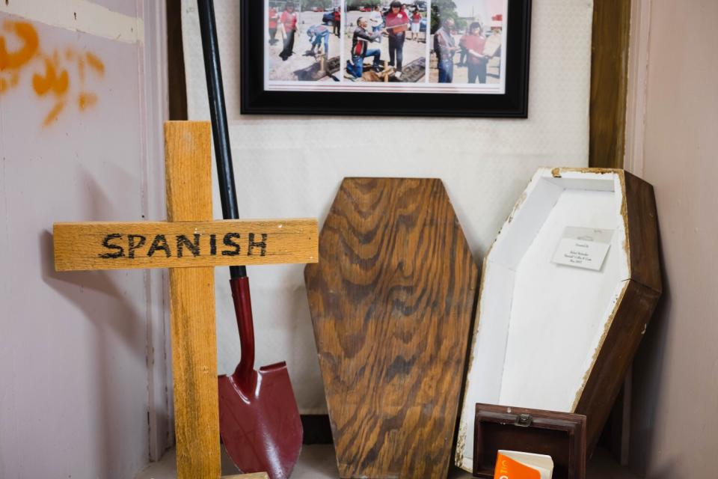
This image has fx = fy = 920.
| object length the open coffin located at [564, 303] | 2.9 feet. |
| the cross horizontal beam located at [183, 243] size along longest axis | 1.9 feet. |
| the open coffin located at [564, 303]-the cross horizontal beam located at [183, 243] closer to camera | The cross horizontal beam. |
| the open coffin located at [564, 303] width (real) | 1.5 feet. |
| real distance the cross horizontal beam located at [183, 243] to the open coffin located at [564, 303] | 3.4 feet. |
